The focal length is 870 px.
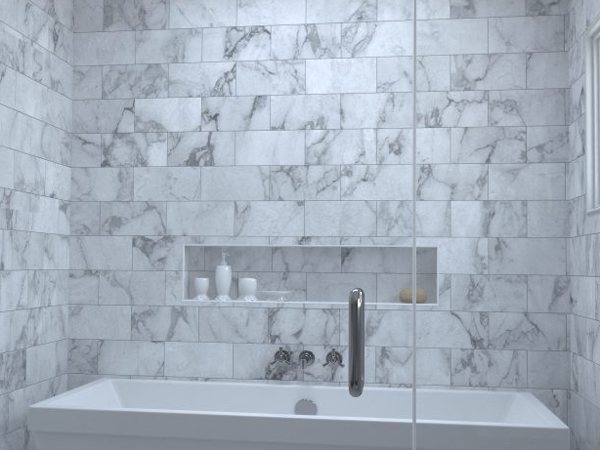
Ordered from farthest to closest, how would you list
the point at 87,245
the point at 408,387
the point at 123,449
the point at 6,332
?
the point at 87,245, the point at 408,387, the point at 6,332, the point at 123,449

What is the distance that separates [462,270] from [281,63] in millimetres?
1978

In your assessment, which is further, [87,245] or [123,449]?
[87,245]

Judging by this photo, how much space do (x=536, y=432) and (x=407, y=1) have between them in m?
3.33

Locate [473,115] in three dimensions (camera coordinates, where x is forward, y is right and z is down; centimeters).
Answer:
(617, 121, -77)

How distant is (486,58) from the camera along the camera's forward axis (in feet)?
20.8

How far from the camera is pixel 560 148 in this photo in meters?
6.10

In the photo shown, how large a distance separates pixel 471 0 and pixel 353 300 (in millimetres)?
5452

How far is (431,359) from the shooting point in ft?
18.0

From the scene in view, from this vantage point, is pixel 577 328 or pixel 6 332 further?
pixel 577 328

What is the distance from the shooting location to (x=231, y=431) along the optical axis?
453 centimetres

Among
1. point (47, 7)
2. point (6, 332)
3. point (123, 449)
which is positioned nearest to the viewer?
point (123, 449)

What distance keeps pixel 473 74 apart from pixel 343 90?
3.06 feet

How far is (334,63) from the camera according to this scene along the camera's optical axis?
20.7 ft

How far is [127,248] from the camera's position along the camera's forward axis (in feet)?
19.0

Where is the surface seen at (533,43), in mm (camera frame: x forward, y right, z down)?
(6362, 1672, -1309)

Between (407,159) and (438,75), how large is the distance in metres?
0.71

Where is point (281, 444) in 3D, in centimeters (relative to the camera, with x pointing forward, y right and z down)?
(453, -10, 115)

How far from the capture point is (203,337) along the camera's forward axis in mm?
5517

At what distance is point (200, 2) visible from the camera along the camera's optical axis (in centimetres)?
650

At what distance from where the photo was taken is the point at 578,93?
606cm

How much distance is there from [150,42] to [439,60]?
6.97 ft

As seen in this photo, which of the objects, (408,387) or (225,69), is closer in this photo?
(408,387)
